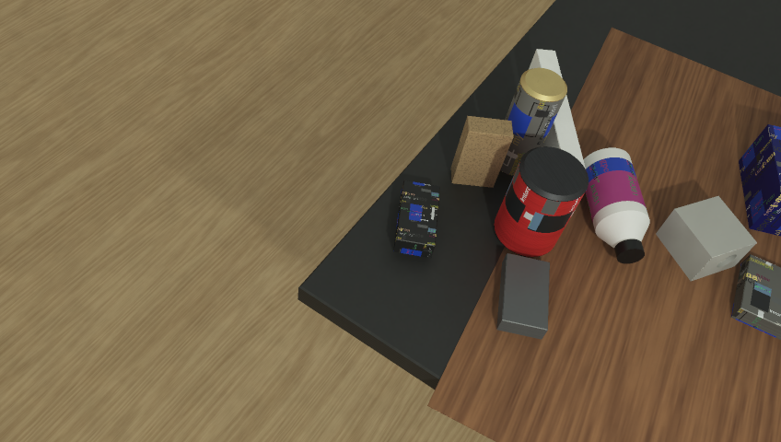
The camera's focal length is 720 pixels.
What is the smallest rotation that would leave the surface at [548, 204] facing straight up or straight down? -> 90 deg
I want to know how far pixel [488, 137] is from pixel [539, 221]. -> 11.2 centimetres
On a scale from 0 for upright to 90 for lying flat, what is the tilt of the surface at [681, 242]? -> 0 deg
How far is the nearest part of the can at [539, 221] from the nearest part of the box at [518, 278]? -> 1.3 centimetres
